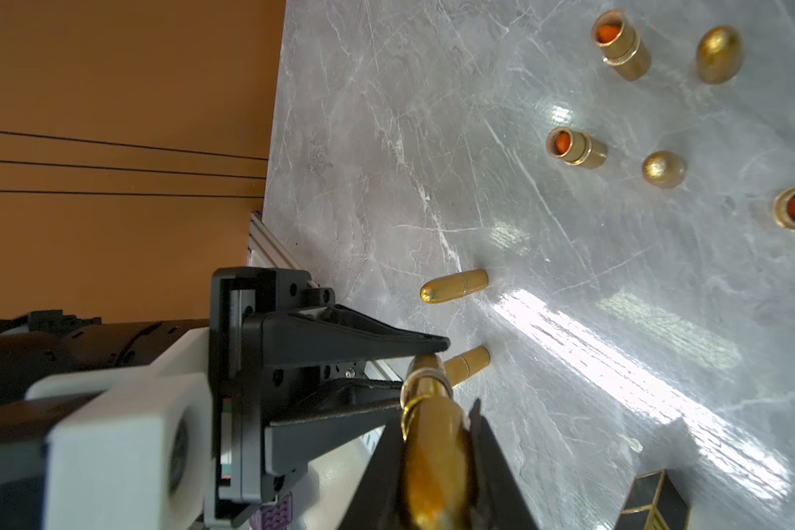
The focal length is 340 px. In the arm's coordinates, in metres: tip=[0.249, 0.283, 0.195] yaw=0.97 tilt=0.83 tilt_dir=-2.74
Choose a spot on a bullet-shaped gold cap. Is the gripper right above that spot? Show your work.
Bullet-shaped gold cap: at (449, 287)
Going straight down, the gripper lands at: (621, 311)
Offset right in the image ≈ -0.109 m
Offset up in the image ≈ 0.007 m
Image right, in the arm's axes = (cos(yaw), sin(yaw)) = (cos(0.97), sin(0.97)) = (0.565, 0.825)
Image up, in the arm's axes = (-sin(yaw), cos(yaw)) = (-0.825, 0.565)
Move = offset right × image right + offset up × image up = -0.109 × (0.565, 0.825) + 0.007 × (-0.825, 0.565) = (-0.067, -0.086) m
Goal = tip + move = (0.249, 0.283) + (-0.067, -0.086) = (0.182, 0.197) m
Distance to move = √((-0.067)² + (-0.086)²) = 0.109 m
Lined up (within 0.02 m)? 0.109 ≥ 0.02, so no
